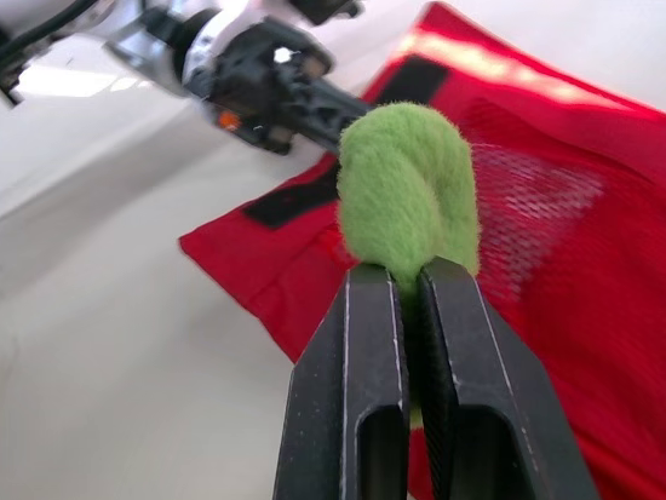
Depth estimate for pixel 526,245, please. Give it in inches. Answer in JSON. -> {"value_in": 6.5}
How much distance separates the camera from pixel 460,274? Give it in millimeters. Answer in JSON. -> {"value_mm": 80}
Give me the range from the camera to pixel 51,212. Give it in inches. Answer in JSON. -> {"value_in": 11.8}
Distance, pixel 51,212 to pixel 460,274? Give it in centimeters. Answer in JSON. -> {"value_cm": 29.8}
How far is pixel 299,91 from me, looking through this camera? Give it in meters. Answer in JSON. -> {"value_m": 0.217}
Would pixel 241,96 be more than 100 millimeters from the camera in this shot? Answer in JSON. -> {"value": true}
